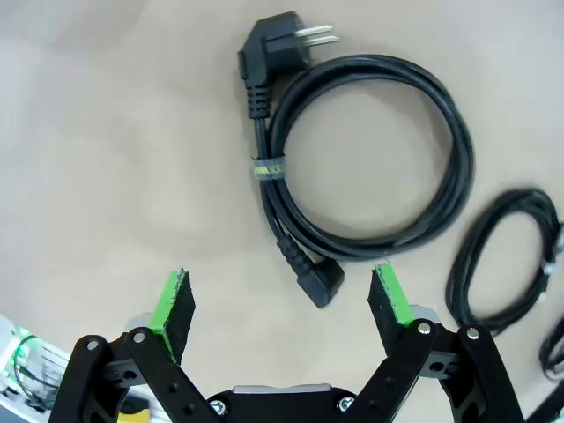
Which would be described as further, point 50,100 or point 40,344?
point 40,344

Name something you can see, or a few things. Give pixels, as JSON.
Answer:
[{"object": "power cable", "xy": [366, 159]}]

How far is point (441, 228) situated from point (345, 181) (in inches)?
3.24

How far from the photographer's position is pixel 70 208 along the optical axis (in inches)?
7.91

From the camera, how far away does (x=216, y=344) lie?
9.92 inches

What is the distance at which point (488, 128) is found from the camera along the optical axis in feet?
0.680

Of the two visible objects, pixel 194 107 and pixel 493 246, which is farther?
pixel 493 246

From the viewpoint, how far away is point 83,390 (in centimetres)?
7.0

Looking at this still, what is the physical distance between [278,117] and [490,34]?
0.604 ft

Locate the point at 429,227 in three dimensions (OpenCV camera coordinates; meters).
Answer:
(0.109, 0.008, 0.219)

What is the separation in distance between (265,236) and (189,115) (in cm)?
9.6

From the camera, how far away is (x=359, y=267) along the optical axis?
0.778 feet

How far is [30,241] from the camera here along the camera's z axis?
0.206 m

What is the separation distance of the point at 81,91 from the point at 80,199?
7.7 centimetres

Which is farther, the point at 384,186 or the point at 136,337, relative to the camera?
the point at 384,186

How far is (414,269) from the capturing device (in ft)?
0.797

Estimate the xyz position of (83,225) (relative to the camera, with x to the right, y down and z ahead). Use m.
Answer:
(-0.148, 0.006, 0.207)

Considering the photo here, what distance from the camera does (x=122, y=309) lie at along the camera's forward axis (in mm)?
234
